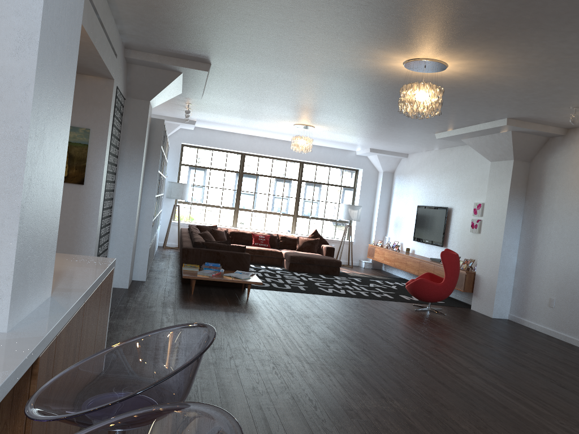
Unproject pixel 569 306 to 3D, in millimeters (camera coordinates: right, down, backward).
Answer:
(3850, 1234, -6904)

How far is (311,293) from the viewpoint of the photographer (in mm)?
8203

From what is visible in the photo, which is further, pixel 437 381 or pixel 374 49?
pixel 374 49

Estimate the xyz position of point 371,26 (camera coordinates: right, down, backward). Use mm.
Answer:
(700, -1619, -4267)

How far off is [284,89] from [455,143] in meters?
4.42

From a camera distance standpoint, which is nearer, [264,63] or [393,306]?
[264,63]

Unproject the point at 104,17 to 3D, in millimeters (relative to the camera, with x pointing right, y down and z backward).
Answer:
(-1630, -1760, -4427)

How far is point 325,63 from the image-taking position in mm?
5499

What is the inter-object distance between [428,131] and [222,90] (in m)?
3.73

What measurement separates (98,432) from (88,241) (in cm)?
476

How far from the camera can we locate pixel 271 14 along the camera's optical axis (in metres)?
4.28

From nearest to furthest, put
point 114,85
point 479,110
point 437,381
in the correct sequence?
point 437,381 → point 114,85 → point 479,110

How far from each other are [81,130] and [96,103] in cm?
33

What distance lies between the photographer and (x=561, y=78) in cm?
503

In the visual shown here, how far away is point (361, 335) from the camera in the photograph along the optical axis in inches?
227

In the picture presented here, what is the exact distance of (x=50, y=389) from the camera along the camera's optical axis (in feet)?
4.66

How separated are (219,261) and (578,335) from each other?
512cm

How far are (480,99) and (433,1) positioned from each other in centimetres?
294

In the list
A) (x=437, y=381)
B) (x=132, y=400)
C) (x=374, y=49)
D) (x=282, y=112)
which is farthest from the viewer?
(x=282, y=112)

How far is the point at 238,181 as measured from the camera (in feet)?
42.2

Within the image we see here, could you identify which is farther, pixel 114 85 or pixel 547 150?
pixel 547 150

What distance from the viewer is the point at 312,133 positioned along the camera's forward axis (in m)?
10.9

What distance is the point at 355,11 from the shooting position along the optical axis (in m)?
3.97
